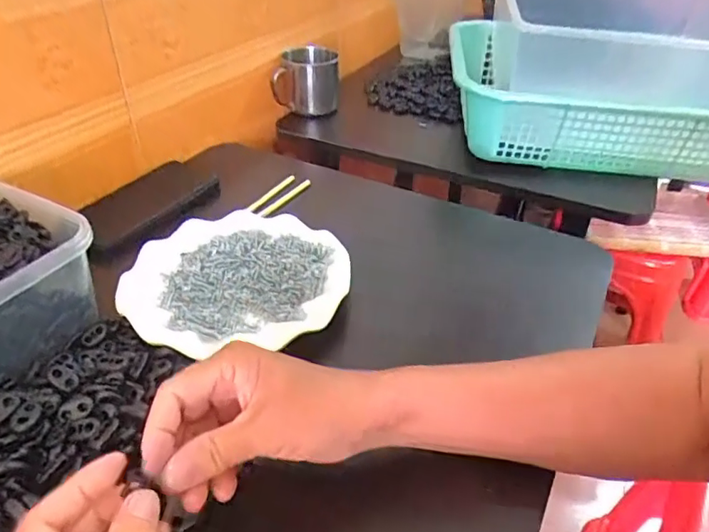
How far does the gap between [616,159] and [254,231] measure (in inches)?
16.97

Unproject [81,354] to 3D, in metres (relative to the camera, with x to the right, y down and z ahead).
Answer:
(-0.198, 0.064, 0.396)

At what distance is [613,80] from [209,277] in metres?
0.813

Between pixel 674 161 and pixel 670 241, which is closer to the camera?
pixel 674 161

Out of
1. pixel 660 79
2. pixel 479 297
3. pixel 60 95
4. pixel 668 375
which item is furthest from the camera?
pixel 660 79

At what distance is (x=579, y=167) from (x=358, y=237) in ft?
0.965

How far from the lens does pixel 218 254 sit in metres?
0.487

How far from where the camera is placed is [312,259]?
48.1cm

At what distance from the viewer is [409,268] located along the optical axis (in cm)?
54.3

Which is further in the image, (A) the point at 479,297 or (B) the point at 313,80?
(B) the point at 313,80

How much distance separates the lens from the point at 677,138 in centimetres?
60.9

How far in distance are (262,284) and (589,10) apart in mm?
623

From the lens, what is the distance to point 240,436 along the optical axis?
0.278 metres

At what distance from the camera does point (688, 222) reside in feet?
3.641

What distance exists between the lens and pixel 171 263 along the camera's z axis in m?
0.488

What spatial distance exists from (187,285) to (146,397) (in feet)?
0.406

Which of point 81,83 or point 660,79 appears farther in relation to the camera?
point 660,79

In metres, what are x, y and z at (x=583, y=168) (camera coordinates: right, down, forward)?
(0.279, -0.118, 0.663)

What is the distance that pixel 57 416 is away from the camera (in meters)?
0.339

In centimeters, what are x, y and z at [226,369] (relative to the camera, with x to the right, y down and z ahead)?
(-6.9, 5.5, 29.3)

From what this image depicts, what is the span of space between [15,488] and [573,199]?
579mm

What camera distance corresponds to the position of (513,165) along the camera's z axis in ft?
2.190

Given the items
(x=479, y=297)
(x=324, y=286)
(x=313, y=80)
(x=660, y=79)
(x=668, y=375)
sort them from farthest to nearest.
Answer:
(x=660, y=79), (x=313, y=80), (x=479, y=297), (x=324, y=286), (x=668, y=375)
